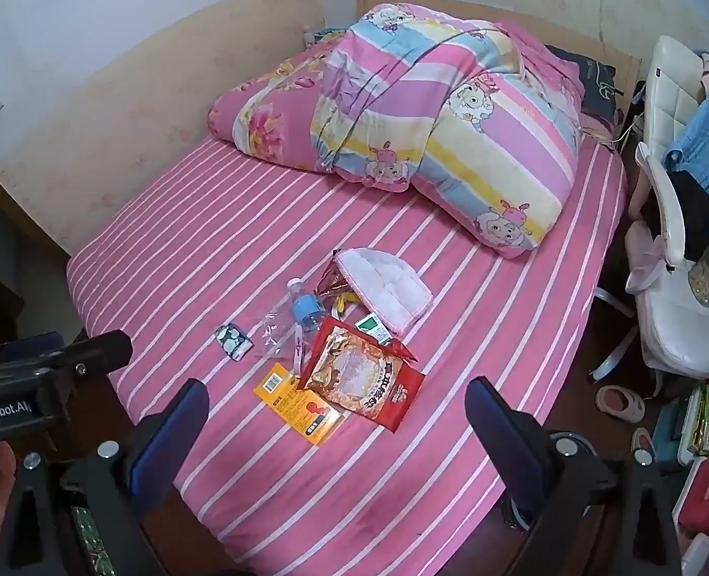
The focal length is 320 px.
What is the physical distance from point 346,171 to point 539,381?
2.008 feet

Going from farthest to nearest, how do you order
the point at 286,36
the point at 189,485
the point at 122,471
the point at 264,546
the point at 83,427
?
the point at 286,36
the point at 83,427
the point at 189,485
the point at 264,546
the point at 122,471

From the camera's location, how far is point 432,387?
20.98 inches

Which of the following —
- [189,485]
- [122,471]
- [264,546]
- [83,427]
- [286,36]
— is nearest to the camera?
[122,471]

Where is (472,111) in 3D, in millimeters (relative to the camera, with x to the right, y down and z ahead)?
(222, -326, 499)

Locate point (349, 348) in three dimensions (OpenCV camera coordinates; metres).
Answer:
(-0.007, 0.098, 0.513)

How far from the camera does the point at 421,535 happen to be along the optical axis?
411 mm

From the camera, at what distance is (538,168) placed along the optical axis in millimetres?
500

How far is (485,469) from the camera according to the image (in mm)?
454

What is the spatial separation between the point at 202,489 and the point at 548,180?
884mm

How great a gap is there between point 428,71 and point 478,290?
1.441 feet

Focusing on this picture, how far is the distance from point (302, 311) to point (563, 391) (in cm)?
95.4

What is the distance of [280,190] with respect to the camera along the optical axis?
0.85 metres

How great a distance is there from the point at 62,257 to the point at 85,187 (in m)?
0.35

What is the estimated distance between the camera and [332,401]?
514 mm

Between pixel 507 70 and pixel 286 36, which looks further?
pixel 286 36

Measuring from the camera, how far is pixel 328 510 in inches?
17.27

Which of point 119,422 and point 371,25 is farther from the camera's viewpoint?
point 119,422

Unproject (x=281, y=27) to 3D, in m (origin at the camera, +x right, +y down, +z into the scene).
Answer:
(-0.394, -1.513, 1.353)

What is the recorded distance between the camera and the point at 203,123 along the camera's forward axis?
137.4 cm

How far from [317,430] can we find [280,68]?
4.061ft

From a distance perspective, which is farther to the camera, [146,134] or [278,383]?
[146,134]

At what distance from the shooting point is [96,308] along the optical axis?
74.3 centimetres
